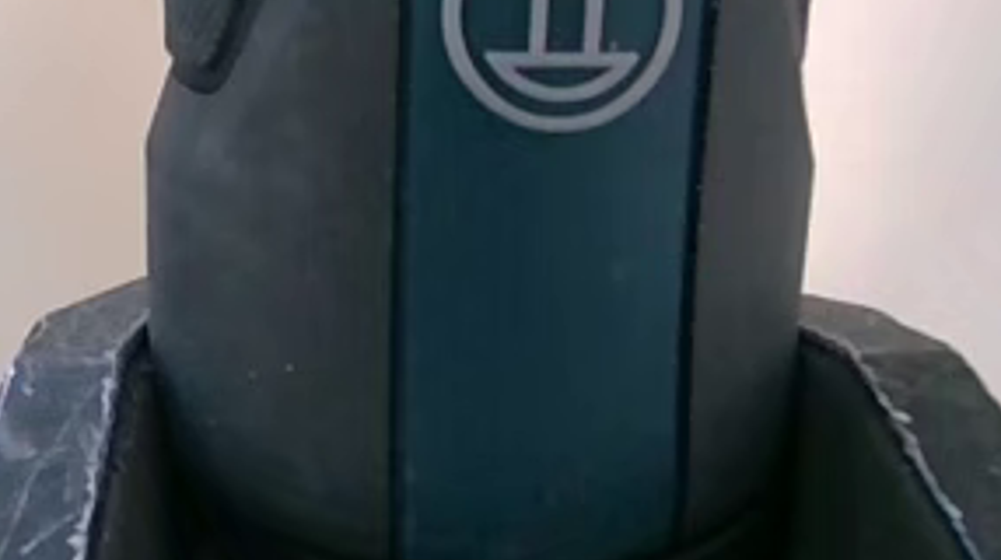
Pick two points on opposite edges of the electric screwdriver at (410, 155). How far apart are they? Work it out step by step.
Physical span ~ 3.5 cm
Endpoints: (153, 151), (811, 162)
Span in pixels = sqrt((811 - 153)**2 + (162 - 151)**2) = 658 px
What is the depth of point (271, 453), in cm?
7.3
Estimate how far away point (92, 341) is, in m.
0.08
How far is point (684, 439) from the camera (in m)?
0.07
